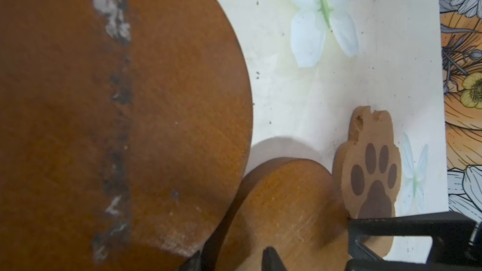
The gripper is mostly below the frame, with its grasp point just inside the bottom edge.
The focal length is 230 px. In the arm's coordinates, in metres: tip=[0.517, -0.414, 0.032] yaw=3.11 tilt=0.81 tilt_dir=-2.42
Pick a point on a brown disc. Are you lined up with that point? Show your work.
Brown disc: pixel (80, 134)
Going straight down, the gripper lands at: (229, 264)
Gap right in the image ≈ -0.053 m
Gap up in the image ≈ 0.048 m
Image right, in the arm's axes = (cos(yaw), sin(yaw)) = (cos(3.11), sin(3.11)) = (-1.000, 0.032)
Image up, in the arm's axes = (-sin(yaw), cos(yaw)) = (-0.032, -1.000)
Move = gap right × image right + gap up × image up = -0.053 × (-1.000, 0.032) + 0.048 × (-0.032, -1.000) = (0.051, -0.050) m
Goal = tip + move = (0.517, -0.414) + (0.051, -0.050) = (0.568, -0.464) m
Length of the move = √(0.051² + (-0.050)²) = 0.071 m
Lined up (within 0.02 m)? 0.071 ≥ 0.02, so no
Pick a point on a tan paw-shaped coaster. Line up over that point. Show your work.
Tan paw-shaped coaster: pixel (367, 160)
Going straight down, the gripper lands at: (229, 264)
Gap right in the image ≈ 0.139 m
Gap up in the image ≈ 0.033 m
Image right, in the arm's axes = (cos(yaw), sin(yaw)) = (cos(3.11), sin(3.11)) = (-1.000, 0.032)
Image up, in the arm's axes = (-sin(yaw), cos(yaw)) = (-0.032, -1.000)
Move = gap right × image right + gap up × image up = 0.139 × (-1.000, 0.032) + 0.033 × (-0.032, -1.000) = (-0.140, -0.029) m
Goal = tip + move = (0.517, -0.414) + (-0.140, -0.029) = (0.377, -0.443) m
Length of the move = √((-0.140)² + (-0.029)²) = 0.143 m
Lined up before the move (within 0.02 m)? 0.143 ≥ 0.02, so no
